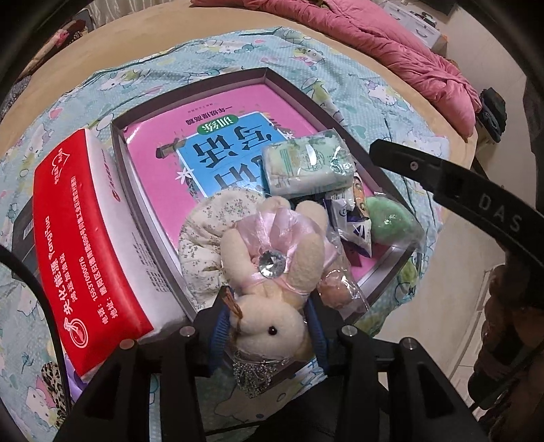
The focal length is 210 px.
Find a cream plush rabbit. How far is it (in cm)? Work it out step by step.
Position in the image: (272, 258)
Endpoints: (231, 285), (323, 272)
Size in the image = √((323 − 231)² + (285 − 272)²) = 93 px
True size ≈ 5.2 cm
Depth = focal length × true size ÷ size in the image = 210 × 5.2 ÷ 93 = 11.7 cm
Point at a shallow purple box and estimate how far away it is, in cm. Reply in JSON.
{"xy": [292, 88], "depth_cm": 22.5}
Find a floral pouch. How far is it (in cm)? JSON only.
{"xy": [204, 231], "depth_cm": 14.9}
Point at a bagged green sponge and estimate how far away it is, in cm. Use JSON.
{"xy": [391, 221], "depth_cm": 16.5}
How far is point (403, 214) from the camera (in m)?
0.164
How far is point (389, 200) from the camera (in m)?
0.174
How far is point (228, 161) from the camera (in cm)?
19.8
